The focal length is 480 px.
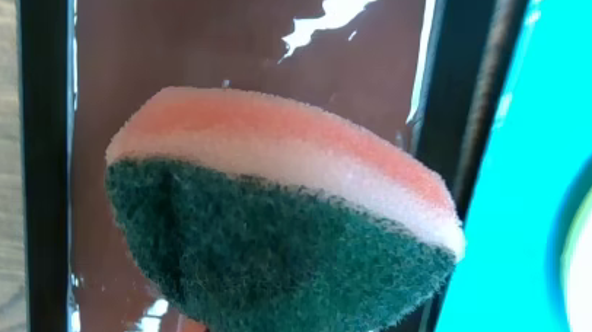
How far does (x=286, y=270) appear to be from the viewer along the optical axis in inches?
2.51

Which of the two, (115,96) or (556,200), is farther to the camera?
(556,200)

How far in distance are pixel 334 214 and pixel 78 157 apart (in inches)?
8.06

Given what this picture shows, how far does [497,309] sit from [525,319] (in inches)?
0.71

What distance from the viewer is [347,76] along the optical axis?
0.769 ft

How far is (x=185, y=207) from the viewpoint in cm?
6.2

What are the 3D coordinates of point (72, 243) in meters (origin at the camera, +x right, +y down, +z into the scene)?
(-0.118, 0.041, 0.238)

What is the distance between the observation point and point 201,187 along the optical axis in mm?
60

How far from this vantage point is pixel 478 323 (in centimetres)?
27.6

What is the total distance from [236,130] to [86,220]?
0.672 feet

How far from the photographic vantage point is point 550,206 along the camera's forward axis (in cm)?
26.2

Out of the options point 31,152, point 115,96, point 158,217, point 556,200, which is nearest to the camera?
point 158,217

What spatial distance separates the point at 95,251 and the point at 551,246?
0.245m

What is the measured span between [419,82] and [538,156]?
0.075 metres

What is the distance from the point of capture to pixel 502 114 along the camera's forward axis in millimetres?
237

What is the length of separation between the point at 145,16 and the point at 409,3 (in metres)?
0.123

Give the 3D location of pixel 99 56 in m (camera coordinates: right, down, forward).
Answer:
(-0.094, -0.053, 0.218)

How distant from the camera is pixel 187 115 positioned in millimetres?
63

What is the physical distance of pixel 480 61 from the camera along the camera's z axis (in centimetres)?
21.1

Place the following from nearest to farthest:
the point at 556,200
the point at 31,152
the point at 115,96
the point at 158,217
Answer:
the point at 158,217
the point at 31,152
the point at 115,96
the point at 556,200

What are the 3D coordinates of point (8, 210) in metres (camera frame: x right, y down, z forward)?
(-0.152, 0.023, 0.235)

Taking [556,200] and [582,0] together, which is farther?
[556,200]

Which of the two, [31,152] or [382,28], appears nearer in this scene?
[31,152]
